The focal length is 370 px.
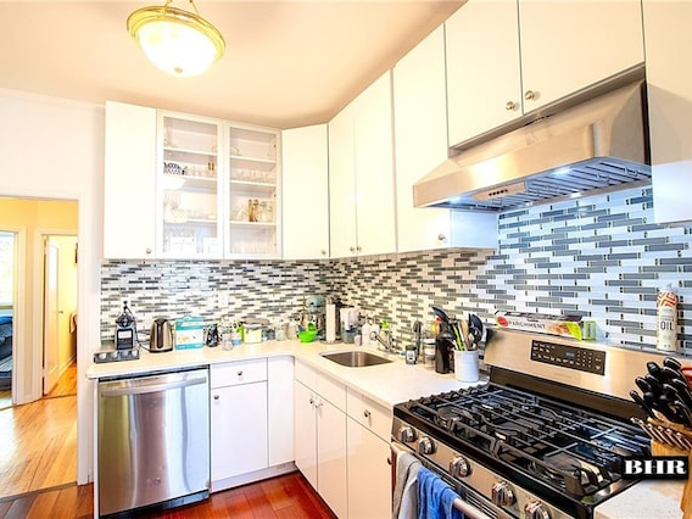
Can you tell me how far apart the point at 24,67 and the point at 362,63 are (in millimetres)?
1917

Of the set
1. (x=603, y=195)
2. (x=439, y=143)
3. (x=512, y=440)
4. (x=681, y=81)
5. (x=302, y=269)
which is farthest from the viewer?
(x=302, y=269)

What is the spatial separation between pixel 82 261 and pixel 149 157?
2.81 feet

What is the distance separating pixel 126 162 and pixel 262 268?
1.23 metres

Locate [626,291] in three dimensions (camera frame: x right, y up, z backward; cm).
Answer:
(97, -11, -130)

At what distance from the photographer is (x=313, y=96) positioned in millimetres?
2438

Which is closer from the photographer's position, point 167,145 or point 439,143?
point 439,143

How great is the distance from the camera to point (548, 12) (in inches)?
47.0

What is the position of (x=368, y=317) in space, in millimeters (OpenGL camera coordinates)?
(168, -436, -2781)

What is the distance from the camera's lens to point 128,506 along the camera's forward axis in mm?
2061

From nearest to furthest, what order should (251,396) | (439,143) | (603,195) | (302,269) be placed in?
(603,195) → (439,143) → (251,396) → (302,269)

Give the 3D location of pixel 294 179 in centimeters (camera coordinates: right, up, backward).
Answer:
(-39, 60, -275)

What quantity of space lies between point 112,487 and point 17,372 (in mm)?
2851

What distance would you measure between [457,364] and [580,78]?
1.23 metres

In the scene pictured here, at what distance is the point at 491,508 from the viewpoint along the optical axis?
1.04 m

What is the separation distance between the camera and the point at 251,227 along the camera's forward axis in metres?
2.90

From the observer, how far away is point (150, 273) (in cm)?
267

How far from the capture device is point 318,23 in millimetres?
1725

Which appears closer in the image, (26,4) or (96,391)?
(26,4)

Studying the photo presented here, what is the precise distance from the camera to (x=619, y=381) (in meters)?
1.24

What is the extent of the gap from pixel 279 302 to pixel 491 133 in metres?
2.19

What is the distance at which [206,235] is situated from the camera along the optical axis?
2.76 m

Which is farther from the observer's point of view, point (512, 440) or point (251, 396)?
point (251, 396)
